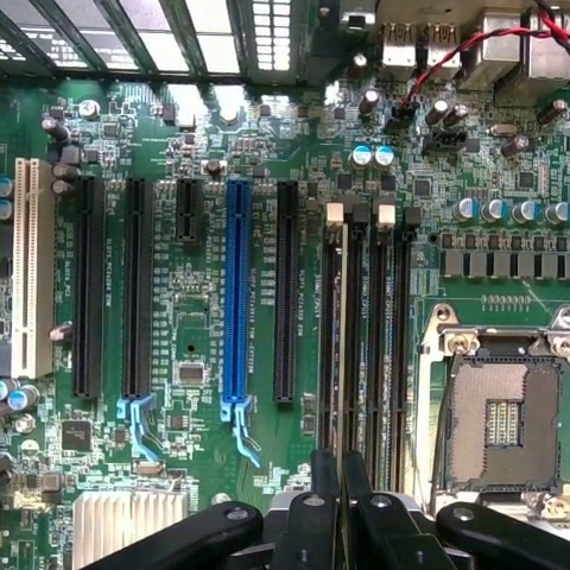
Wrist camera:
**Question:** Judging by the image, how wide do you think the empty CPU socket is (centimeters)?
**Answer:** 4.8

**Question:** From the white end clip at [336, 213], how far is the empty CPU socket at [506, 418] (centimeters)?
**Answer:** 11.7

